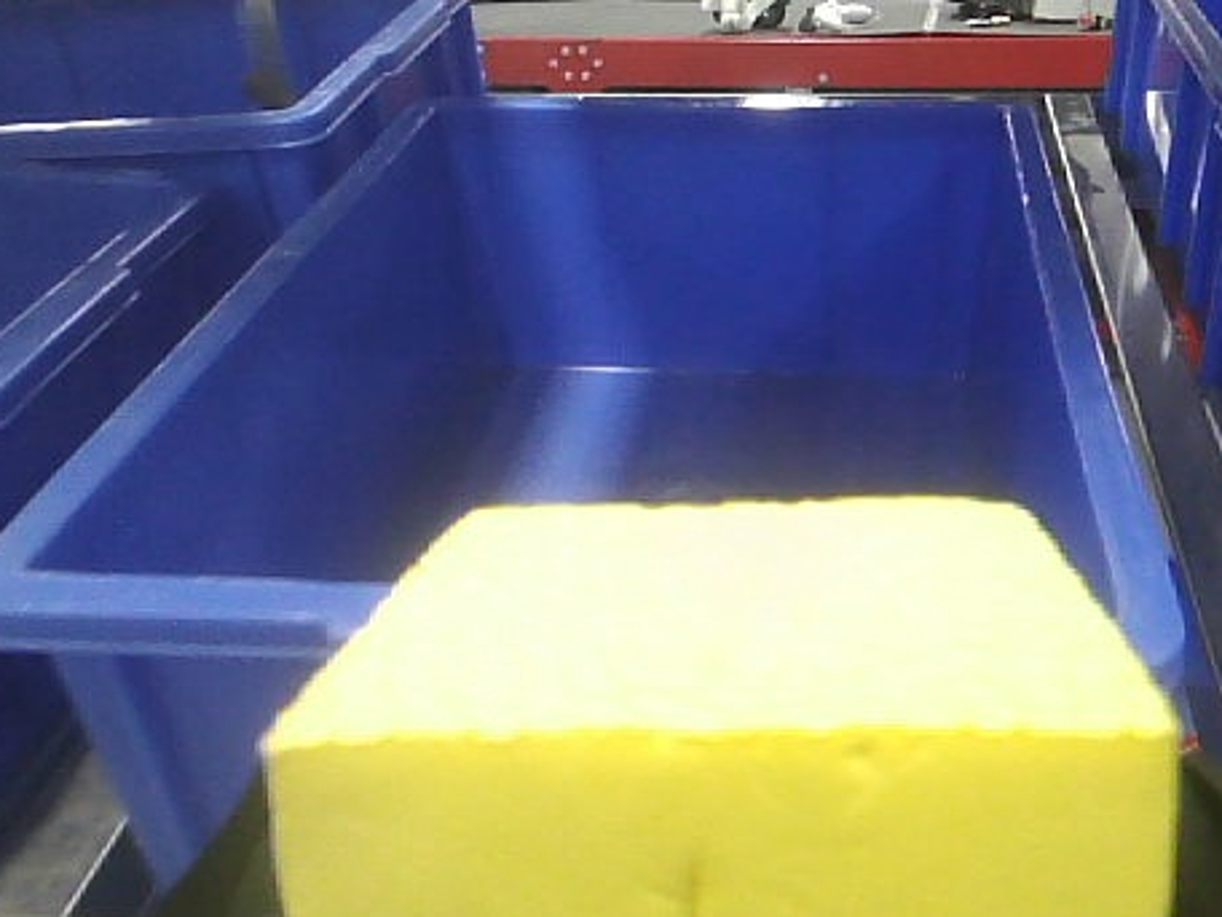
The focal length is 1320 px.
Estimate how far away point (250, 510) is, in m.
0.536
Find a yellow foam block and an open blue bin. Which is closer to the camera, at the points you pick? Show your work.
Yellow foam block: at (735, 832), depth ≈ 7.5 cm
Open blue bin: at (175, 596), depth ≈ 39.8 cm
Compare the depths: 7.5 < 39.8
Closer: yellow foam block
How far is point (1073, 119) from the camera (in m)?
1.156
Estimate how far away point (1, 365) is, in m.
0.511
